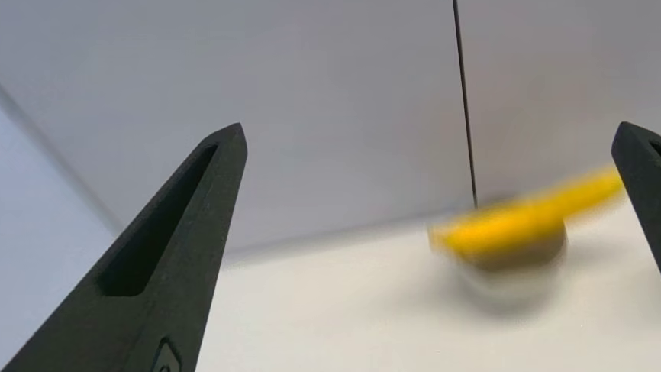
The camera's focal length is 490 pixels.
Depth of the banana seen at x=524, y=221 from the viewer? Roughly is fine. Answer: 42 cm
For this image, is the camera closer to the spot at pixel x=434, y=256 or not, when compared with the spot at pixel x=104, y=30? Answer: No
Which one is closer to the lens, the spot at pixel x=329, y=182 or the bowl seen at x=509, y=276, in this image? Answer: The bowl seen at x=509, y=276
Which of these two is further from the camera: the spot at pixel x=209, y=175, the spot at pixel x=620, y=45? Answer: The spot at pixel x=620, y=45
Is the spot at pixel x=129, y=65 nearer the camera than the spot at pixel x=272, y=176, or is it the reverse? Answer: The spot at pixel x=129, y=65
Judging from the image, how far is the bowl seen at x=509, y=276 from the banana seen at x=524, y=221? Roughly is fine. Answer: 6 cm
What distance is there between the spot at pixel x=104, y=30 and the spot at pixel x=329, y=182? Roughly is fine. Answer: 27 cm
